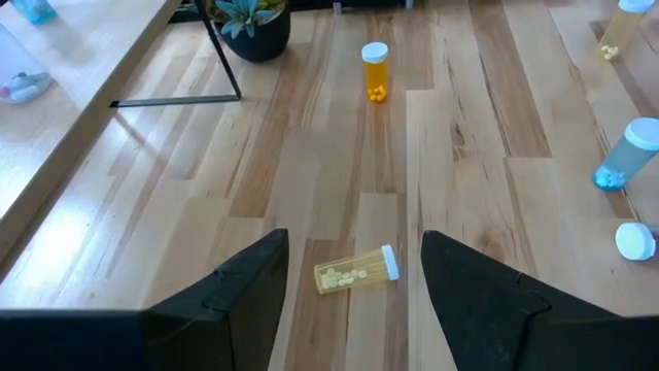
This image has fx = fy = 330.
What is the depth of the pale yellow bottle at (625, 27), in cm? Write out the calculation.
Actual size: about 3.0 cm
Opposite edges: (612, 20), (636, 33)
Apparent size = sqrt((636 - 612)^2 + (33 - 20)^2) = 27 px
Depth = focal length * actual size / apparent size = 330 * 3.0 / 27 = 36.7 cm
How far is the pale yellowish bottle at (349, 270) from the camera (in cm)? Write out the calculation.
Actual size: about 6.8 cm
Opposite edges: (315, 277), (395, 261)
Apparent size = sqrt((395 - 315)^2 + (277 - 261)^2) = 82 px
Depth = focal length * actual size / apparent size = 330 * 6.8 / 82 = 27.4 cm
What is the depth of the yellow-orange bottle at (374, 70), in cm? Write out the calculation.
Actual size: about 6.5 cm
Opposite edges: (374, 42), (374, 101)
Apparent size = 101 - 42 = 59 px
Depth = focal length * actual size / apparent size = 330 * 6.5 / 59 = 36.4 cm
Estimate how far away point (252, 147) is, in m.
0.38
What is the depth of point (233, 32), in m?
0.39
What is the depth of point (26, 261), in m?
0.33
